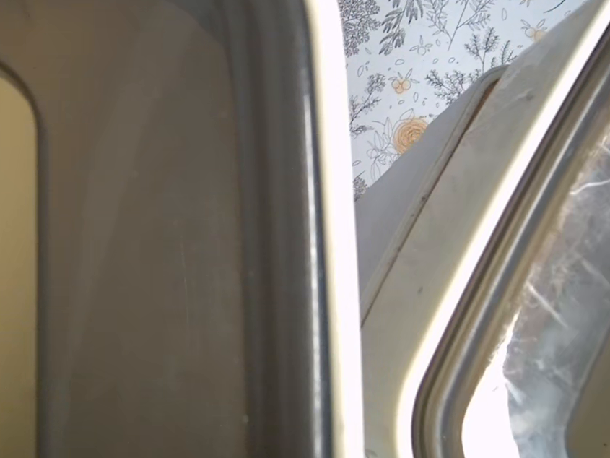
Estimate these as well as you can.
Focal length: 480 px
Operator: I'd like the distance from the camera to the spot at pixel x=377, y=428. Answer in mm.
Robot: 157mm
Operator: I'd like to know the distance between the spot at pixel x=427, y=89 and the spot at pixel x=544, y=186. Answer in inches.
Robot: 14.5in
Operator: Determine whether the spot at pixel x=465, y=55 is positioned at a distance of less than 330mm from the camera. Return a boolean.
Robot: false
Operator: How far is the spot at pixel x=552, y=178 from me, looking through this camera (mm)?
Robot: 168mm
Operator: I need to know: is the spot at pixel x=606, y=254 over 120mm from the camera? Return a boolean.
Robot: true
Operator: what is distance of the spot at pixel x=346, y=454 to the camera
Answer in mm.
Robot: 71mm
